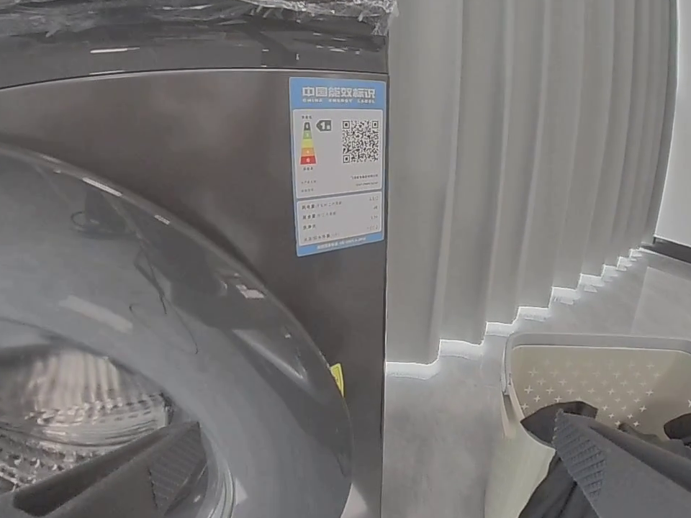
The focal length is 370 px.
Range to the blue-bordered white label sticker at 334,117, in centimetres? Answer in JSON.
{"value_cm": 22.2}
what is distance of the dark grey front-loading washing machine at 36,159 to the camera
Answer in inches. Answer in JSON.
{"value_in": 4.8}
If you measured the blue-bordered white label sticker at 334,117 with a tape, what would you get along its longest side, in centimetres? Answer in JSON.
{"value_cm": 10.8}
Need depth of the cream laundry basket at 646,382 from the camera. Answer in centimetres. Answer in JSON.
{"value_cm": 56.1}
